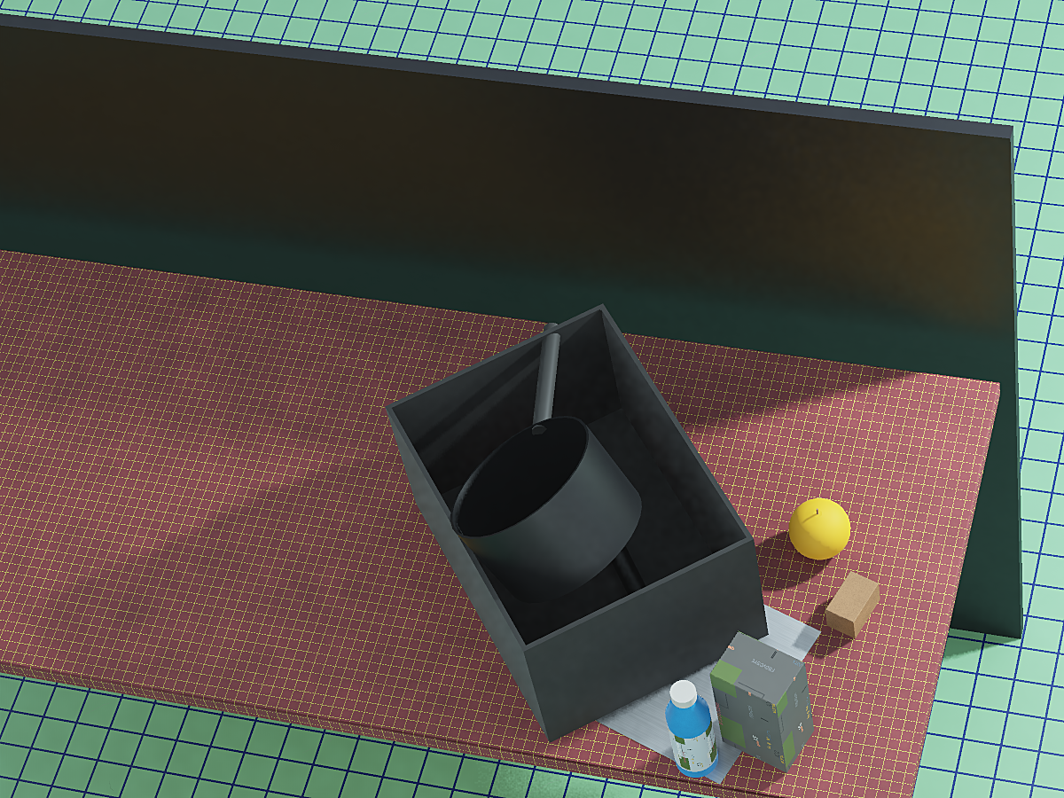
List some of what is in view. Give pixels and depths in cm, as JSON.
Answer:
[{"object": "box", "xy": [762, 701], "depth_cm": 344.9}]

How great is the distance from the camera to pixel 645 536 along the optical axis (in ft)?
12.417

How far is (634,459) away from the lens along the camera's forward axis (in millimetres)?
3854

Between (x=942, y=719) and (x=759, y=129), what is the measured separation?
3.799 feet

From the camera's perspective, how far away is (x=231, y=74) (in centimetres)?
382.7

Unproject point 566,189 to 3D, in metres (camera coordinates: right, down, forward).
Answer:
(0.044, -0.268, 3.842)

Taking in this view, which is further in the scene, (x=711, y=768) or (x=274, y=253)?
(x=274, y=253)

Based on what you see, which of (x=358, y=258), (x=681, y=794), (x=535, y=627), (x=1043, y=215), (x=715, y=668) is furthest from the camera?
(x=1043, y=215)

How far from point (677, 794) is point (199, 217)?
43.35 inches

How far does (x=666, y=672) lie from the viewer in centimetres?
363.9

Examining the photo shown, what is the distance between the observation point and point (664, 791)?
4.412 metres

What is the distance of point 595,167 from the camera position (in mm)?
3787

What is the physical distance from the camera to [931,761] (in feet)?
14.365

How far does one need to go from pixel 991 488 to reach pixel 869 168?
69.1 cm

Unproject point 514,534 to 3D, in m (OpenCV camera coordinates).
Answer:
(-0.020, 0.156, 3.472)

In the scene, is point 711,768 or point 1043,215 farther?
point 1043,215

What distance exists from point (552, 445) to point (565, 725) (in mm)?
338

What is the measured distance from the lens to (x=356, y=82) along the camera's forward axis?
3.772m
